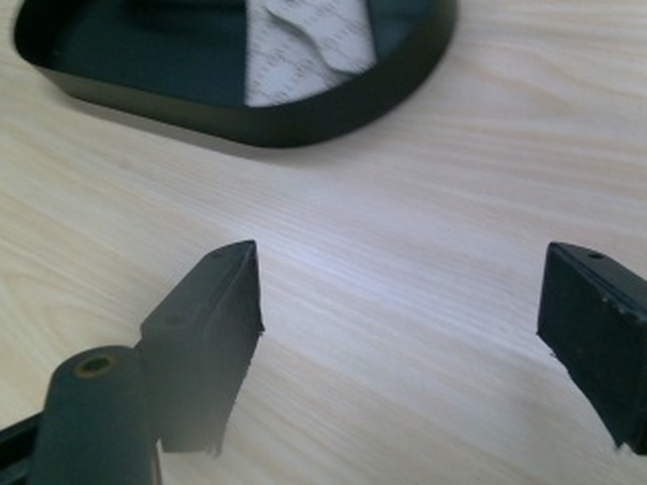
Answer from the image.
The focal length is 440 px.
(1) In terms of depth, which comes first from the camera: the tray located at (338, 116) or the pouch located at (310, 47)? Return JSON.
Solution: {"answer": "tray"}
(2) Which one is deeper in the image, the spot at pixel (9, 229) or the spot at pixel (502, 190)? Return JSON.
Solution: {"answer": "spot at pixel (9, 229)"}
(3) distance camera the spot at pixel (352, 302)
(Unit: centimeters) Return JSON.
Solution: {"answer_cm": 16.7}
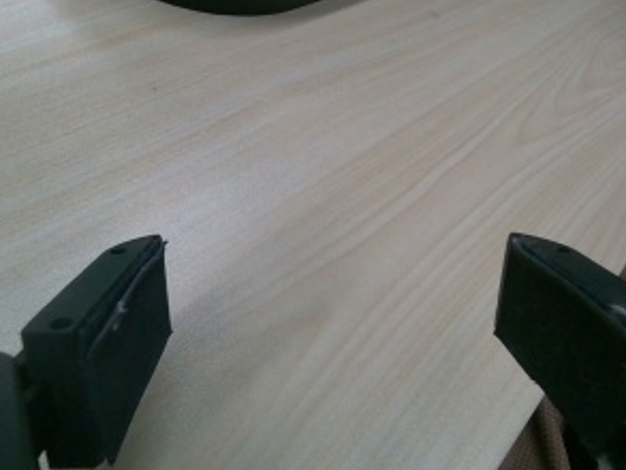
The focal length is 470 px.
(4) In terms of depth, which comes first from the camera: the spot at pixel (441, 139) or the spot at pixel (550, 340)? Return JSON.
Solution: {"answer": "spot at pixel (550, 340)"}
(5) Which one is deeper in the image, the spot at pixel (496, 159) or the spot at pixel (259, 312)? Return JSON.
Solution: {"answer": "spot at pixel (496, 159)"}
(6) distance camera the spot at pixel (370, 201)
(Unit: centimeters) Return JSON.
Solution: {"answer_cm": 17.4}
